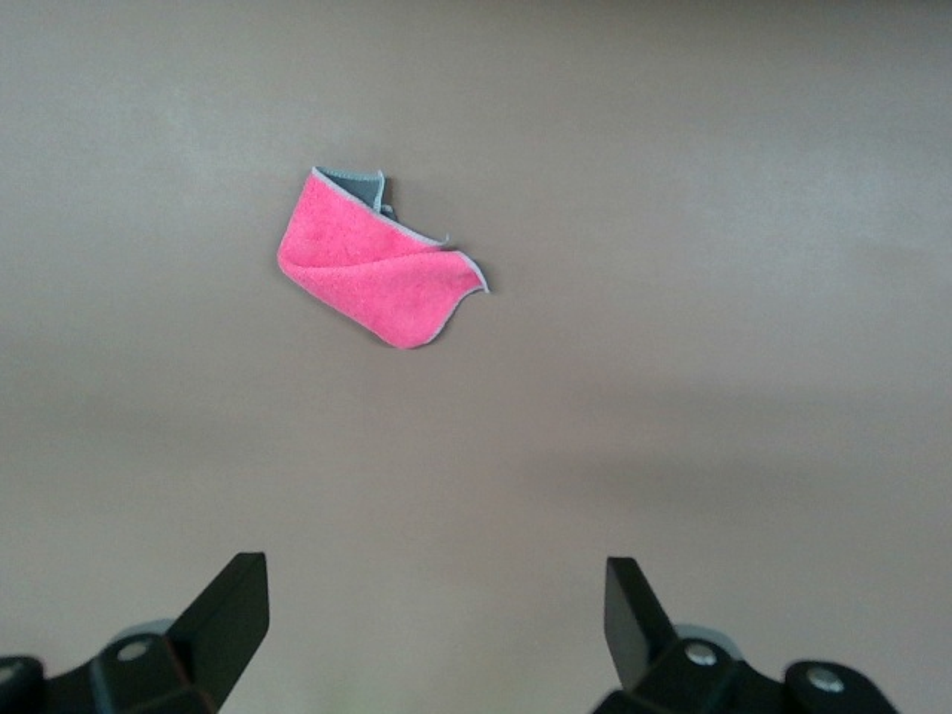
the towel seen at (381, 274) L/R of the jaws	Left.
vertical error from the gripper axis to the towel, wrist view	9.4 cm up.
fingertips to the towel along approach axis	36.9 cm.
